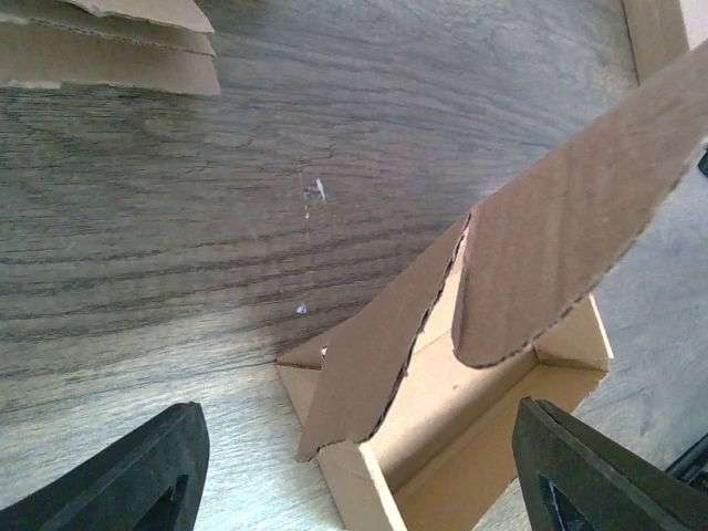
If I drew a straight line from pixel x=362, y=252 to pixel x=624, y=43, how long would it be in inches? 17.7 inches
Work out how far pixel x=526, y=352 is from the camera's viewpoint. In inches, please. 11.8 inches
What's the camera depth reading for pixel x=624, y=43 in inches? 18.7 inches
